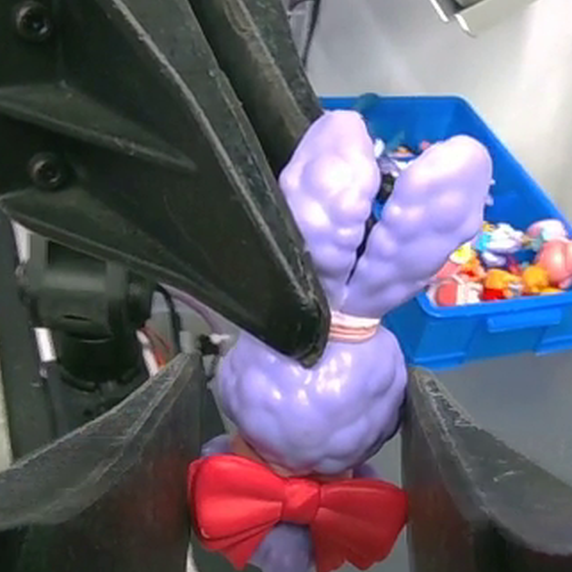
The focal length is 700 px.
Give me the fingertip distance to the purple long-eared bunny at (x=323, y=417). [centimetres] No need to be exact. Number only.
Answer:
3
